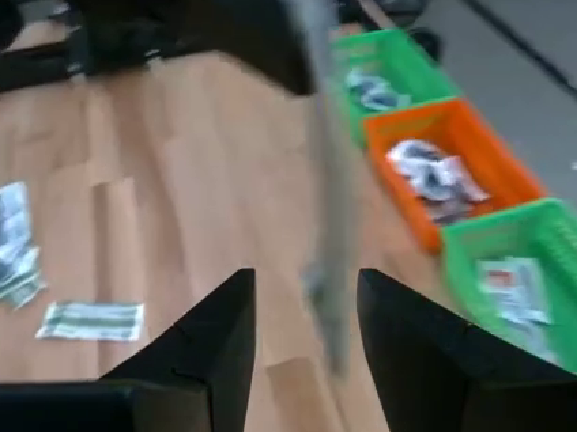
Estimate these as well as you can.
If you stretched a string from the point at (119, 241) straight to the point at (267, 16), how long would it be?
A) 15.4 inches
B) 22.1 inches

A

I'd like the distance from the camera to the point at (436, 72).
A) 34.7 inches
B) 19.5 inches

B

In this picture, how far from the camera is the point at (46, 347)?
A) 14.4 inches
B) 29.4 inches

A

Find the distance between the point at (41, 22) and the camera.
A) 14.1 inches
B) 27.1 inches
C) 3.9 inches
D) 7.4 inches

B

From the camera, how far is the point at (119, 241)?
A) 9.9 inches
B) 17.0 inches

B

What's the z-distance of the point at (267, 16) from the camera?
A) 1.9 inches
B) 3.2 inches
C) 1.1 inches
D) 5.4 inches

B

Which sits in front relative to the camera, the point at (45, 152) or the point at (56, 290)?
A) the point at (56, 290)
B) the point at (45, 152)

A

